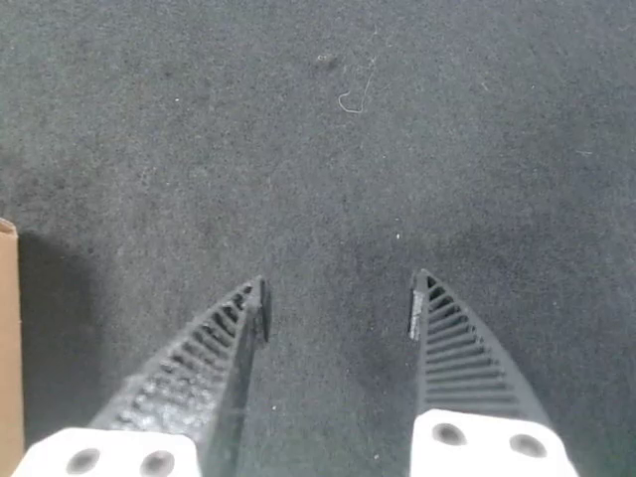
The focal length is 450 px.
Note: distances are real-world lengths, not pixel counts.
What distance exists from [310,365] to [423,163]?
8.7 centimetres

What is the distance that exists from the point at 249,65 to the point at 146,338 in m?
0.117

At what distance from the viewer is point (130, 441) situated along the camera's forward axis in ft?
0.249

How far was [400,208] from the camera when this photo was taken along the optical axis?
0.564ft

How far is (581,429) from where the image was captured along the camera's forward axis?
0.493ft

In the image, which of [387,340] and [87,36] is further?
[87,36]

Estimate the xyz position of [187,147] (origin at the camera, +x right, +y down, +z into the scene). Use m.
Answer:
(-0.051, -0.034, 0.183)

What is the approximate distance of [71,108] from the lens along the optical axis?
0.624 ft

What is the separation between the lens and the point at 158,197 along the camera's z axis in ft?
0.586

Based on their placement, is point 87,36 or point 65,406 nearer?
point 65,406

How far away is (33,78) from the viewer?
195 mm

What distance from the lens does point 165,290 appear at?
0.555 feet

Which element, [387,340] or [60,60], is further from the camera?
[60,60]

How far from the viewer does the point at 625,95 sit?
0.583ft

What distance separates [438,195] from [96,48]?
0.158m

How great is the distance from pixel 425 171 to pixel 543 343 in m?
0.074

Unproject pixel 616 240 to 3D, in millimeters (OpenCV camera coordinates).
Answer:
(110, 3, 164)

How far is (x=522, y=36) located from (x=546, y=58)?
0.013 meters

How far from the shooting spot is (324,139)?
18.0 centimetres

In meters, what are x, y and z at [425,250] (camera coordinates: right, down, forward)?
(0.042, 0.007, 0.167)

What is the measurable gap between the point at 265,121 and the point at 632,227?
0.144 meters
